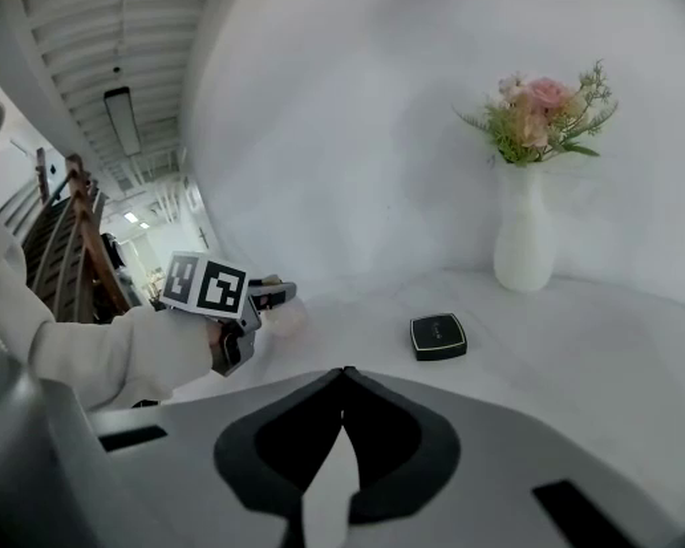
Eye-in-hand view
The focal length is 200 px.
Input: How much distance separates the camera from the bottle @ column 291, row 319? Reply in plain English.
Output: Seen from the camera, the bottle @ column 291, row 319 lies at a depth of 0.337 m.
Input: which one closer to camera, pixel column 448, row 259 or pixel column 178, row 146? Reply in plain English.
Output: Out of pixel column 448, row 259 and pixel column 178, row 146, closest to the camera is pixel column 448, row 259.
Input: depth of pixel column 255, row 293
Reply in plain English.
Output: In camera coordinates, pixel column 255, row 293 has a depth of 0.256 m.
Input: Say the depth of pixel column 479, row 211. Reply in plain English.
Output: The distance between the camera and pixel column 479, row 211 comes out to 0.320 m.
Input: What distance is pixel column 465, row 393 from the camera at? Reply in plain English.
Output: From the viewpoint of this photo, pixel column 465, row 393 is 0.168 m away.
Input: So how far away from us is pixel column 283, row 272 in this picture? Reply in plain English.
Output: Pixel column 283, row 272 is at a depth of 1.084 m.
Input: What's the depth of pixel column 284, row 312 in this frame? Reply in plain English.
Output: Pixel column 284, row 312 appears at a camera distance of 0.330 m.
